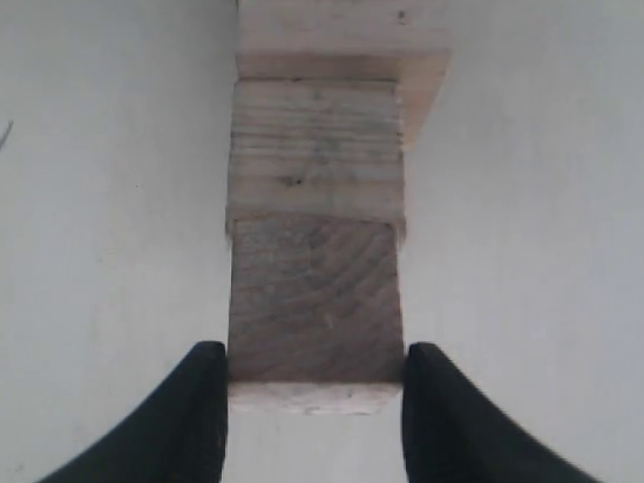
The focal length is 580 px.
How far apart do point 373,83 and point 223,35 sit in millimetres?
100

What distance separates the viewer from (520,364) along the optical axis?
7.95 inches

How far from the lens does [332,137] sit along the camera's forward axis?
150 millimetres

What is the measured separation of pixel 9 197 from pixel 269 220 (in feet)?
0.427

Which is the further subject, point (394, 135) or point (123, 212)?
point (123, 212)

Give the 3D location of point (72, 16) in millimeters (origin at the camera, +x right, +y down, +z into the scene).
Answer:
(-101, -91, 231)

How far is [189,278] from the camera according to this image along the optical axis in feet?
0.670

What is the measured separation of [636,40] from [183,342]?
219 millimetres

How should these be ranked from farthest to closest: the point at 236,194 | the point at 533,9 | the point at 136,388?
the point at 533,9, the point at 136,388, the point at 236,194

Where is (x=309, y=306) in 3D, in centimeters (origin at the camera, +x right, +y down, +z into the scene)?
(-0.3, 1.4, 12.1)

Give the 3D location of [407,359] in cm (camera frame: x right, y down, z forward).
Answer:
(1.6, 2.3, 11.2)

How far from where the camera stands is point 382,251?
126 mm

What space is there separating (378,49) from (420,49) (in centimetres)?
1.1

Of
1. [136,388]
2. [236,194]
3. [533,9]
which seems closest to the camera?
[236,194]

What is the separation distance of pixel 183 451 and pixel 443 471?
40mm

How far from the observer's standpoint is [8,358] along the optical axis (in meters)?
0.194

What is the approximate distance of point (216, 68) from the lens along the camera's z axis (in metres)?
0.227

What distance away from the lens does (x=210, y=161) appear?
217mm

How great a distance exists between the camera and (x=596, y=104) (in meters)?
0.232

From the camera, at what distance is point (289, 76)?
157mm

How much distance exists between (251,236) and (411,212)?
10.3 cm

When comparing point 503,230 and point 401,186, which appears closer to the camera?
point 401,186

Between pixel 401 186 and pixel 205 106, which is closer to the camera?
pixel 401 186
